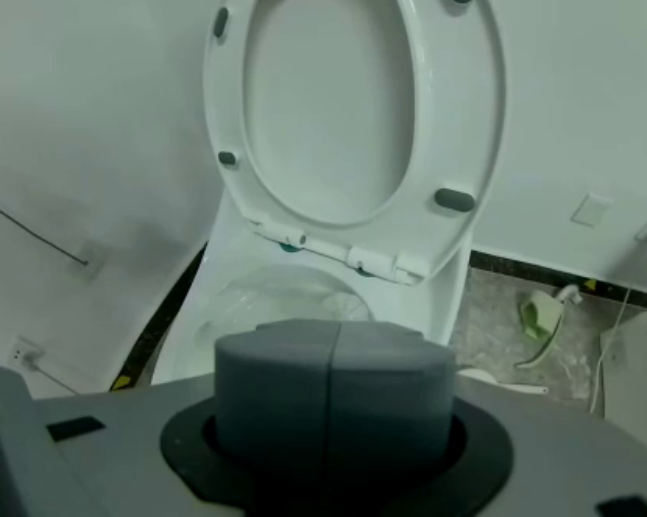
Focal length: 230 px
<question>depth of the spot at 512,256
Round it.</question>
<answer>In camera coordinates, the spot at 512,256 has a depth of 0.64 meters.</answer>
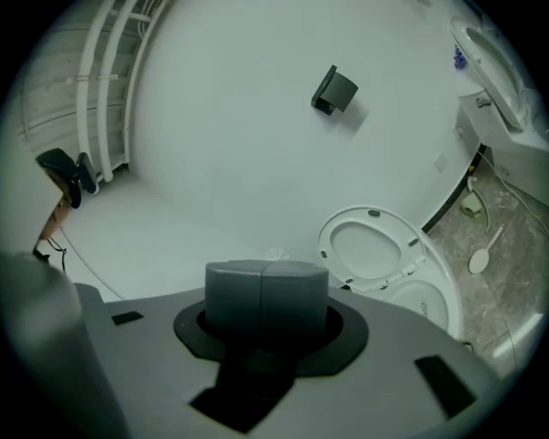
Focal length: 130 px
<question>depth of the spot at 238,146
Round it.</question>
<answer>In camera coordinates, the spot at 238,146 has a depth of 0.68 meters.</answer>
